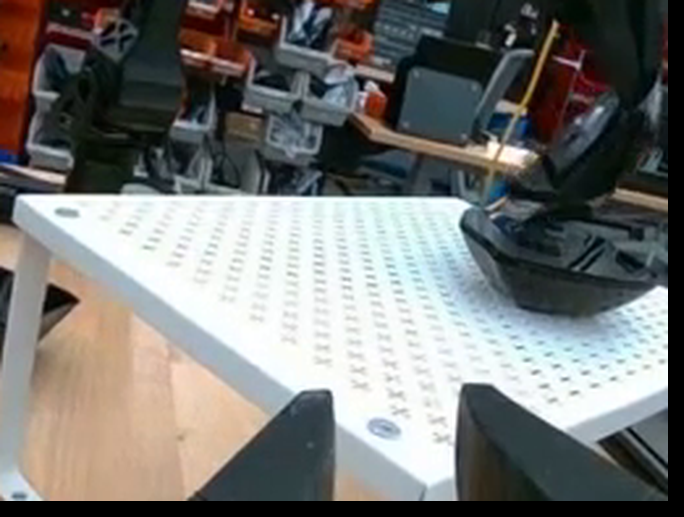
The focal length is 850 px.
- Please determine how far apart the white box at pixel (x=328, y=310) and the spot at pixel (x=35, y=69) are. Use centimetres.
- 250.0 cm
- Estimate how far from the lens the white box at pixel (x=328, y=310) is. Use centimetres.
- 31.4 cm
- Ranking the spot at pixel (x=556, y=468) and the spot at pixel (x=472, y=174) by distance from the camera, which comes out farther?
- the spot at pixel (x=472, y=174)
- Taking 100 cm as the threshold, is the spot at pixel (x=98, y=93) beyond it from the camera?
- no
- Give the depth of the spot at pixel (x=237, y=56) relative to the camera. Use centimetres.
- 249.0 cm
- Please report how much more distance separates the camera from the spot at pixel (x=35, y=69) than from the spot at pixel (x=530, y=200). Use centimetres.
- 215.4 cm
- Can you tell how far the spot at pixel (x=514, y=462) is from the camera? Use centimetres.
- 8.0 cm
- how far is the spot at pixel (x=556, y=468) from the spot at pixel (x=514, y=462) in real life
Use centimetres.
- 0.4 cm
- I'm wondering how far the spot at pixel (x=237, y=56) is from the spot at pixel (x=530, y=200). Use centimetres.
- 218.1 cm
